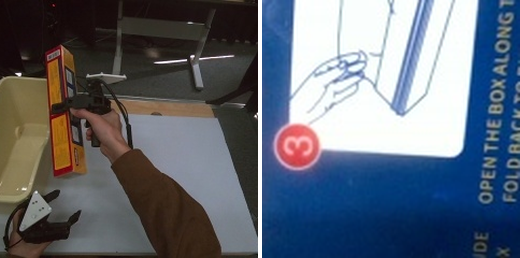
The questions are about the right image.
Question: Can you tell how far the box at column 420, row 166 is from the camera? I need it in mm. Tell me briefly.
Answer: Along the camera's viewing axis, the box at column 420, row 166 is 69mm out.

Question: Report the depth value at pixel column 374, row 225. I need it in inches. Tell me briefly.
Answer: Pixel column 374, row 225 sits 2.7in from the camera.

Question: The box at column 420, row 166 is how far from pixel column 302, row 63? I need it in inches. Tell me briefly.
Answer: From pixel column 302, row 63 to the box at column 420, row 166 it is 0.9in.

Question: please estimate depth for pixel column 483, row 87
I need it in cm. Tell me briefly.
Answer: Pixel column 483, row 87 has a depth from the camera of 6.9cm.

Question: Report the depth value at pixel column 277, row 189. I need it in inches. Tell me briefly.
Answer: The z-distance from the camera to pixel column 277, row 189 is 2.6in.

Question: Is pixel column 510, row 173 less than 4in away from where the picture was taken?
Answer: yes

